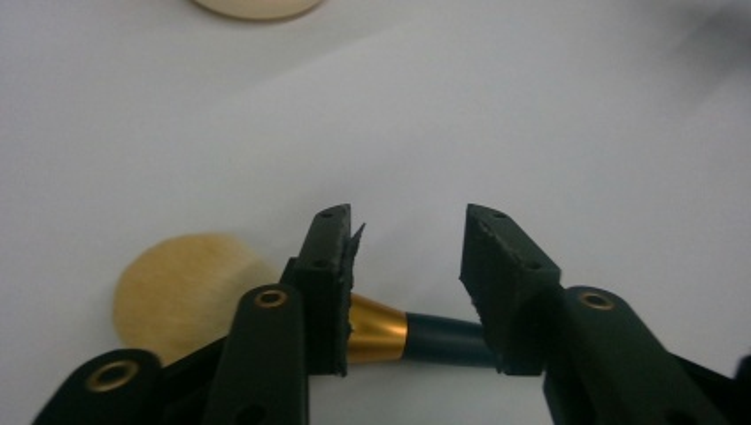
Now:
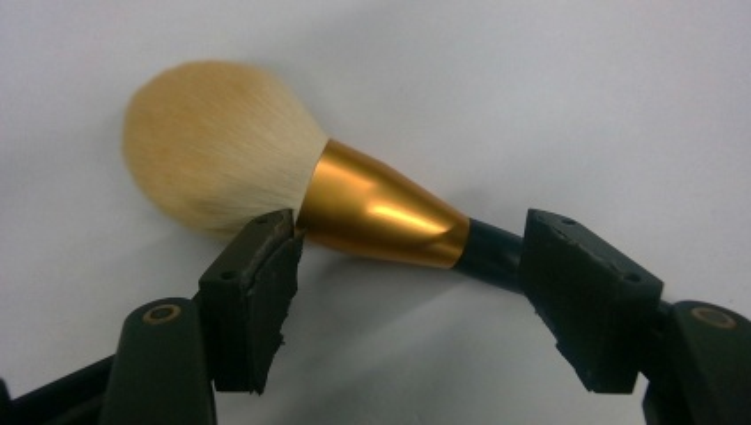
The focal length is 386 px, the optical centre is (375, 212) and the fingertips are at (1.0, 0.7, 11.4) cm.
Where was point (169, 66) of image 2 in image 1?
[151, 244]
